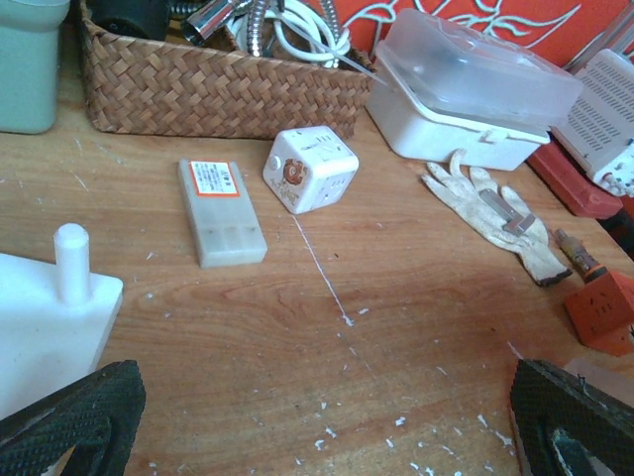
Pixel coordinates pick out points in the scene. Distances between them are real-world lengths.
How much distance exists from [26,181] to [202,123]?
5.54 inches

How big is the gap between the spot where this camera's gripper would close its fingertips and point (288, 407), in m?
0.158

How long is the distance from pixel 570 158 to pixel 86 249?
712 millimetres

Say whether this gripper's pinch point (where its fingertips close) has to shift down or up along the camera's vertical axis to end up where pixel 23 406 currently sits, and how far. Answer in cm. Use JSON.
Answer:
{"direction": "down", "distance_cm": 4.0}

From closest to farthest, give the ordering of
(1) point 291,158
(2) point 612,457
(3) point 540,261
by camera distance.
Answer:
(2) point 612,457 < (1) point 291,158 < (3) point 540,261

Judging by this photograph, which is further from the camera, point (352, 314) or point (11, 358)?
point (352, 314)

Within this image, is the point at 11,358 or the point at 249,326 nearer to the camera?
the point at 11,358

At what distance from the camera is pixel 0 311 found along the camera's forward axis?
19.3 centimetres

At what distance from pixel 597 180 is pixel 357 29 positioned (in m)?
0.434

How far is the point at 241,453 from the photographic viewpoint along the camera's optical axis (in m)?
0.210

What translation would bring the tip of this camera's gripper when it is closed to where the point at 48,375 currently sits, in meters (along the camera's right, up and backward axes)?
(-0.134, -0.030, -0.088)

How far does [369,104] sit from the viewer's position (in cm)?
53.1

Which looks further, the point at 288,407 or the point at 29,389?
the point at 288,407

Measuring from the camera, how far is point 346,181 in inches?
13.92

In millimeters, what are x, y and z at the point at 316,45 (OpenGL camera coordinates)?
(-7, 195, -380)

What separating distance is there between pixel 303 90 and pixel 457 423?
308 millimetres

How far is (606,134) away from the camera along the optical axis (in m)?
0.587

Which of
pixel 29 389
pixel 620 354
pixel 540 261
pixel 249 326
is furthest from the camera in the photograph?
pixel 540 261

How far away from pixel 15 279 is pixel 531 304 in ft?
1.438

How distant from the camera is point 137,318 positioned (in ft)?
0.767

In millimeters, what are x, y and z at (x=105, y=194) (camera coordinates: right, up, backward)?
(-160, 35, -281)

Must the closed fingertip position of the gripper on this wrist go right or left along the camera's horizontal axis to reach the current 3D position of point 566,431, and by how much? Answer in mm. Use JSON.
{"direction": "right", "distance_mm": 47}

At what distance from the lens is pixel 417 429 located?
261 millimetres

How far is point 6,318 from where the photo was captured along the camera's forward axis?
192 millimetres

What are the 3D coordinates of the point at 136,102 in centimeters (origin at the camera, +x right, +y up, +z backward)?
(-14.8, 11.0, -30.2)

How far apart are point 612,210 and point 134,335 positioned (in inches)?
28.37

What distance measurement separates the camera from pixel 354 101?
0.397 m
